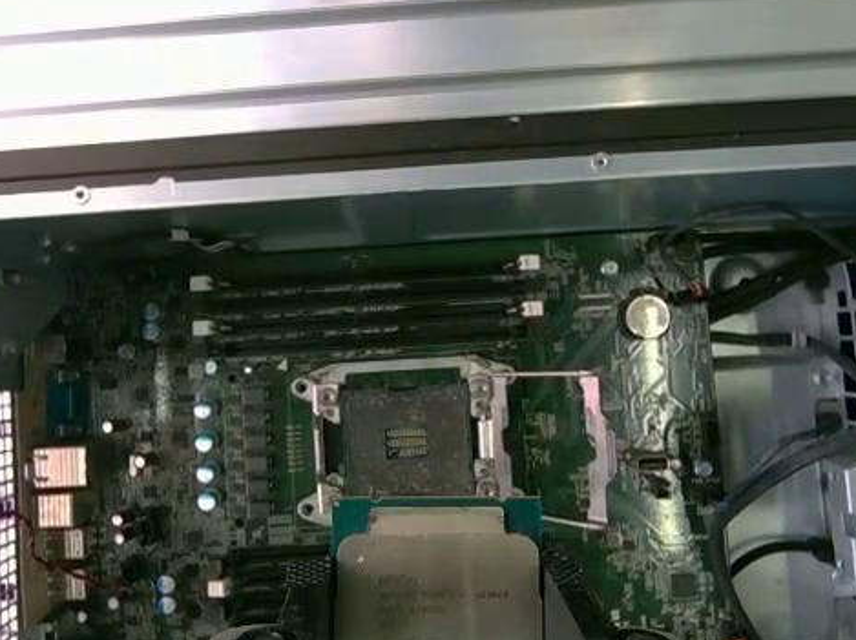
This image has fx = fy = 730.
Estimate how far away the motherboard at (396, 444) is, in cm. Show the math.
Actual size ≈ 30.6 cm
Edge pixels: (26, 446), (716, 443)
Apparent size = √((716 − 26)² + (446 − 443)²) = 690 px
Depth = focal length × actual size / apparent size = 730 × 30.6 / 690 = 32.4 cm
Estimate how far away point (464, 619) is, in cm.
15.2
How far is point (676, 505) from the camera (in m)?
0.329
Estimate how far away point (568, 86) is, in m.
0.362
